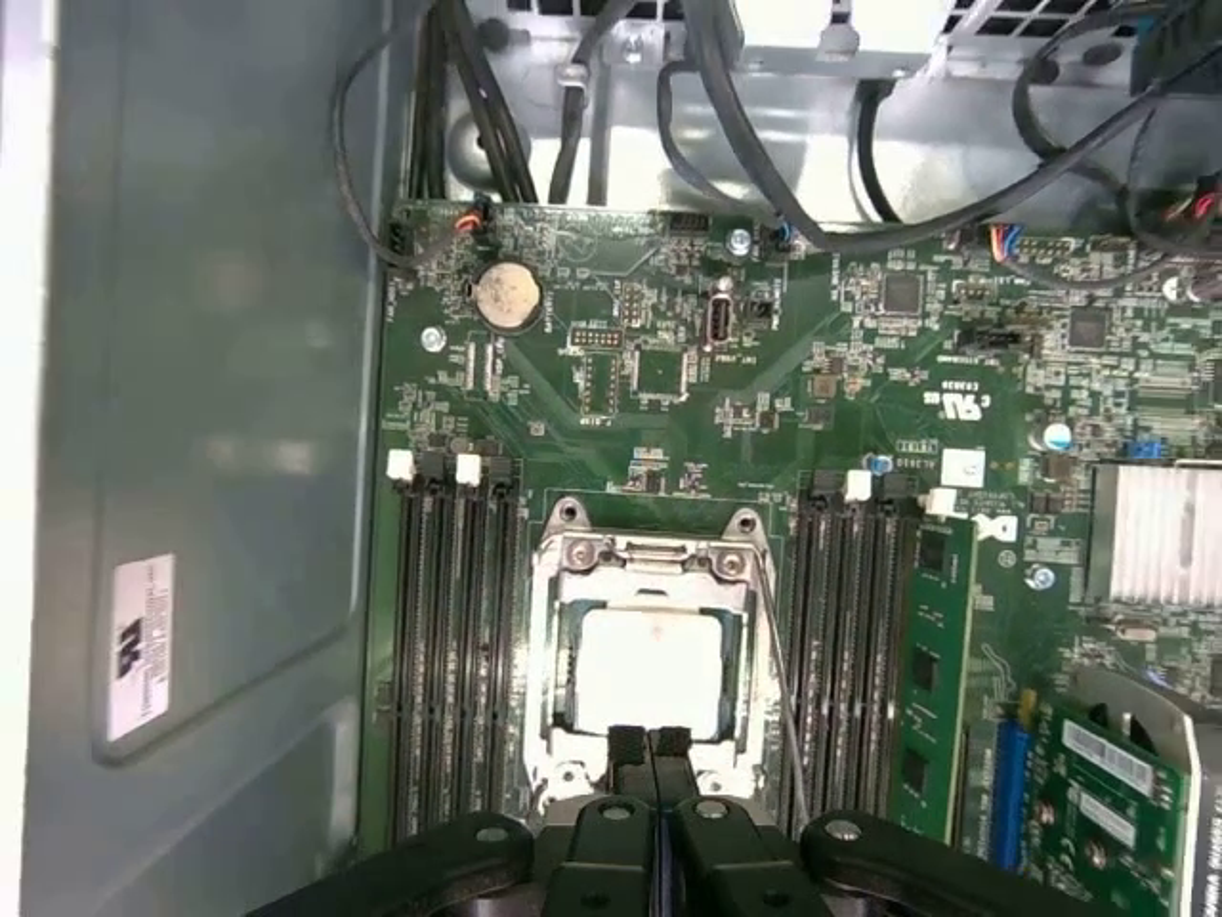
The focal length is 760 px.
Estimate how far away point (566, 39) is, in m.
0.250
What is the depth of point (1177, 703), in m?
0.177
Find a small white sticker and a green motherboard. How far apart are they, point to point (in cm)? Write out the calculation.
Small white sticker: pixel (142, 600), depth ~ 13.3 cm
Green motherboard: pixel (655, 377), depth ~ 23.8 cm
Difference across the image ~ 11.0 cm
Depth difference = 23.8 - 13.3 = 10.5 cm
Distance = sqrt(difference across the image**2 + depth difference**2) = sqrt(11.0**2 + 10.5**2) = 15.2 cm
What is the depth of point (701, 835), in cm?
10.5
